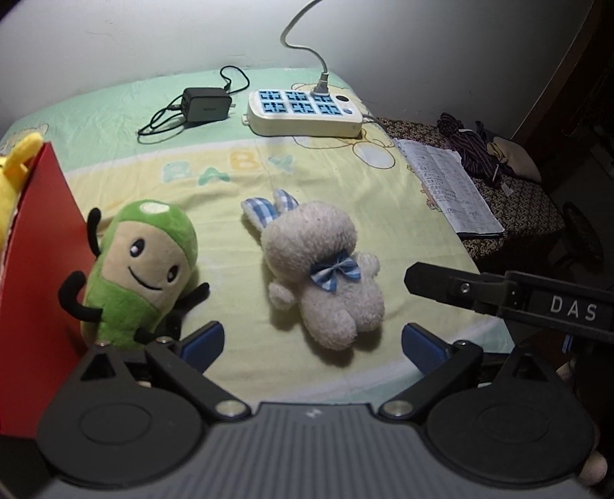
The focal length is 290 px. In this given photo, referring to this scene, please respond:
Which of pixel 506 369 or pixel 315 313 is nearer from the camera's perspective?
pixel 506 369

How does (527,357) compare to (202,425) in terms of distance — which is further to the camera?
(527,357)

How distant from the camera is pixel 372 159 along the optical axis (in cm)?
38.4

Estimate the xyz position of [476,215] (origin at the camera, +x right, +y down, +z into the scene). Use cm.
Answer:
(36.3, -9.0, 57.0)

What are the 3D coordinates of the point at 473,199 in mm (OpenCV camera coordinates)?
(375, -132, 599)

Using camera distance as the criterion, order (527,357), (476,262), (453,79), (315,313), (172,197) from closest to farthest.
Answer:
(527,357), (315,313), (172,197), (476,262), (453,79)

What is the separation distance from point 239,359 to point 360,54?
0.66 m

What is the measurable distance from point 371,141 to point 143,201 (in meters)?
0.34

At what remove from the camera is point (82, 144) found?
28.7cm

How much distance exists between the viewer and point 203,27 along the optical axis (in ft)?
1.22

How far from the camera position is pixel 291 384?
0.670 feet

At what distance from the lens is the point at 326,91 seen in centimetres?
39.7

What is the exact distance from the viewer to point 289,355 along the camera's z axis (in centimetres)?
21.7

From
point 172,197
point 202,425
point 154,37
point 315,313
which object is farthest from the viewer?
point 154,37

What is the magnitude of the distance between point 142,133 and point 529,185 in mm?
1129

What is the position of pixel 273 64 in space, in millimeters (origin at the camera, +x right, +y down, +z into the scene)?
(-90, -402, 501)

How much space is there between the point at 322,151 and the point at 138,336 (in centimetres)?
31.3

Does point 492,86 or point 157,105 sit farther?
point 492,86

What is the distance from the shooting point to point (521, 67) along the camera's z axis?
0.63 m

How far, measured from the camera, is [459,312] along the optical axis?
0.28 meters

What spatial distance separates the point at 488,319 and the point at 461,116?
2.642 ft

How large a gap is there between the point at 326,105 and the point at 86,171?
1.156 feet

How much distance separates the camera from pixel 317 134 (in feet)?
1.25
